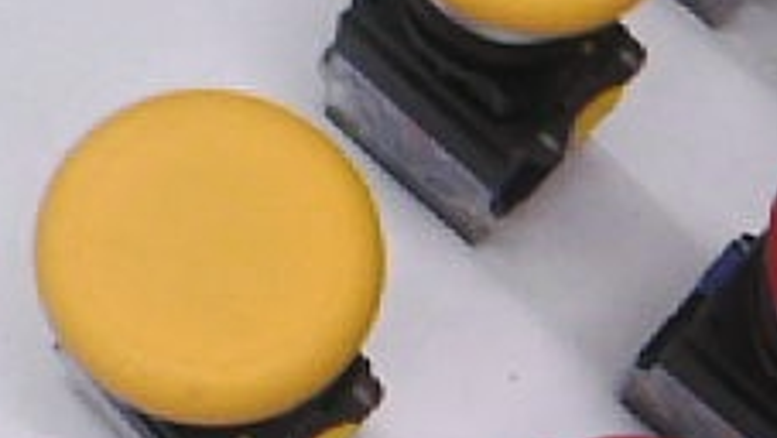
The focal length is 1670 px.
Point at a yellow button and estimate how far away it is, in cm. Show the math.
Pixel: (210, 234)
Edge pixels: (39, 256), (381, 256)
Size in pixels = 381 - 39 = 342 px
True size ≈ 3.7 cm
Depth = focal length · true size / size in pixels = 1670 · 3.7 / 342 = 18.1 cm
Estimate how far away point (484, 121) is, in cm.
23.7
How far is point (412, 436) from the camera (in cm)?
26.4
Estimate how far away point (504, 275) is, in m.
0.272
